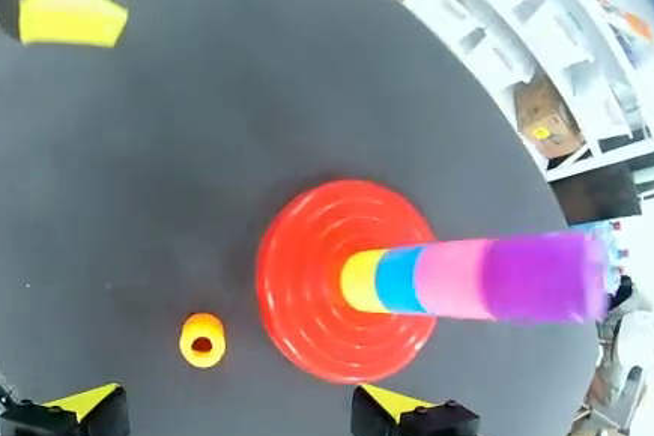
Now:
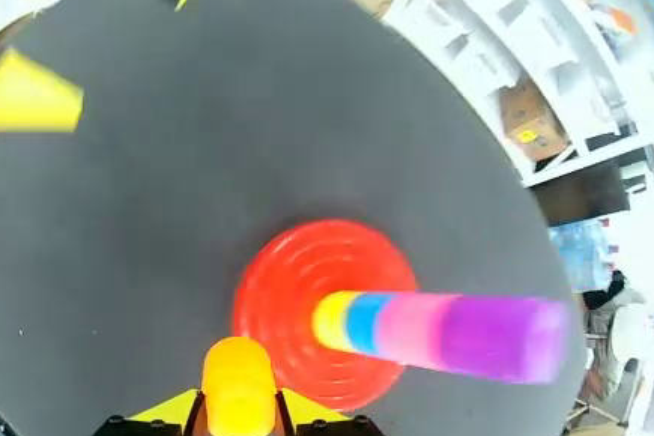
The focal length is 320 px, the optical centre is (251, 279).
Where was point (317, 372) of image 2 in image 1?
[340, 339]
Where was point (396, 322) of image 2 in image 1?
[435, 271]
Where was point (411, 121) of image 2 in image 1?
[432, 96]
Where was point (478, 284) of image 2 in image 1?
hidden
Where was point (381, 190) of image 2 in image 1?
[404, 158]
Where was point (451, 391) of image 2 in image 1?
[469, 371]
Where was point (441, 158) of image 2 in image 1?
[461, 135]
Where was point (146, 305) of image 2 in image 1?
[161, 262]
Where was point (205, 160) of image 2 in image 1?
[228, 117]
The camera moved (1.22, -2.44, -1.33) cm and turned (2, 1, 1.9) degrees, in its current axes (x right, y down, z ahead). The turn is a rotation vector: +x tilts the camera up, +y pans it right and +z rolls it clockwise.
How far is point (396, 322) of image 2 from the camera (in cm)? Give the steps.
Match in image 1: (435, 271)
Lens distortion: too large to triangulate
Depth by eye ≈ 15.2 cm
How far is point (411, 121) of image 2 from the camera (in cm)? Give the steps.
Match in image 1: (432, 96)
Lens distortion: too large to triangulate
Depth by eye ≈ 30.8 cm
